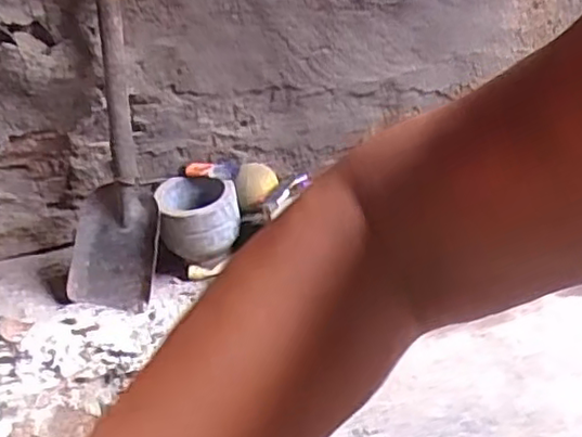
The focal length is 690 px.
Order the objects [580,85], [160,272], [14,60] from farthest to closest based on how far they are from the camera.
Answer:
[160,272] > [14,60] > [580,85]

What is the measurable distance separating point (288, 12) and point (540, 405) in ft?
1.802

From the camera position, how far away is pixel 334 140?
987mm

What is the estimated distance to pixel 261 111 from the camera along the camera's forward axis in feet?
3.100

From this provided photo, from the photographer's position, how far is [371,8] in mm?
896

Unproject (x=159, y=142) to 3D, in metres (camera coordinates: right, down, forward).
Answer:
(-0.175, -0.102, 0.941)

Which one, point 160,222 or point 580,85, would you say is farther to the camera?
point 160,222

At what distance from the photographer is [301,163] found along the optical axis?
0.996m

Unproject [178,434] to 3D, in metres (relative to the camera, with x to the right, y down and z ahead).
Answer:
(-0.041, 0.078, 0.258)

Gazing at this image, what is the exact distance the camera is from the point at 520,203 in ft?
0.857

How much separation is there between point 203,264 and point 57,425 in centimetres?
26.8

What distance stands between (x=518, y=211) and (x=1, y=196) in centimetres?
83.5

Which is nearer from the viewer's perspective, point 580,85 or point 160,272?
point 580,85

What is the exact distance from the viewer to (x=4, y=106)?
0.869 meters

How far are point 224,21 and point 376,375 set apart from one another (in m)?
0.648

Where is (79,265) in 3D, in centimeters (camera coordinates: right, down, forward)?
(-27.6, 6.0, 93.0)

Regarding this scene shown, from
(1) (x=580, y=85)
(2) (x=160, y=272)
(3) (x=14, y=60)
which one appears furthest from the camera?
(2) (x=160, y=272)

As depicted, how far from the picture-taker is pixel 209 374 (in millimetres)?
267

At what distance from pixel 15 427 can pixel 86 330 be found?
0.517 feet

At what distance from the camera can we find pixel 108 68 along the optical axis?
0.826 meters

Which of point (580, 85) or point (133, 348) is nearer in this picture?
point (580, 85)

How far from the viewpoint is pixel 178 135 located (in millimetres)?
942

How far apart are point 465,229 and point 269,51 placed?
670 millimetres
